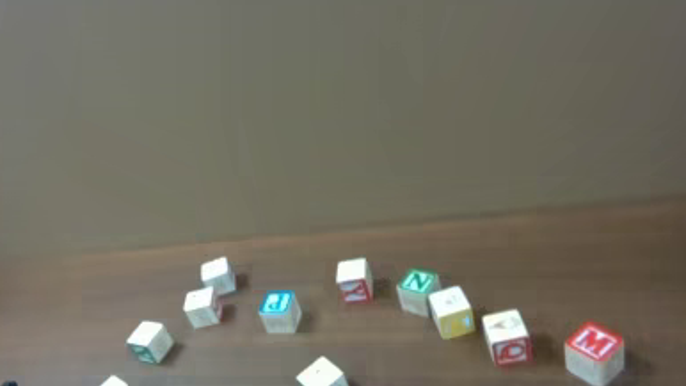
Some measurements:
I'm curious how wide the cat cube at (596, 345) is. (Unit: centimeters) A rough figure will do.
Answer:
approximately 4 centimeters
How far is the cat cube at (596, 345) from me, looking through this camera in centimeters? A rough figure will do.
Answer:
approximately 43 centimeters
